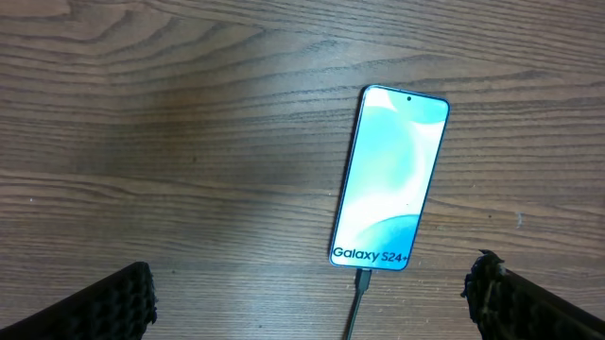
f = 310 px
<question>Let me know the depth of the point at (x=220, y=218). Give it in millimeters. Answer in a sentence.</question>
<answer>Relative to the camera, the point at (x=220, y=218) sits at a depth of 257 mm.</answer>
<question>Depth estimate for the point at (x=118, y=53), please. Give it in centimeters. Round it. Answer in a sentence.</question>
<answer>Relative to the camera, the point at (x=118, y=53) sits at a depth of 22 cm.</answer>
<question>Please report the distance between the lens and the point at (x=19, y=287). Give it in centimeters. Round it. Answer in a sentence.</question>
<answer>From the viewpoint of this photo, the point at (x=19, y=287) is 25 cm away.</answer>
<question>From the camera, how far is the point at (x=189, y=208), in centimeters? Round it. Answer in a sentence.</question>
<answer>The distance between the lens and the point at (x=189, y=208) is 25 cm.</answer>
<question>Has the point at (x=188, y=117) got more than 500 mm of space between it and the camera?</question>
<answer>no</answer>
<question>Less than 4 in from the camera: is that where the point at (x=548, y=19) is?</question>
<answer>no</answer>
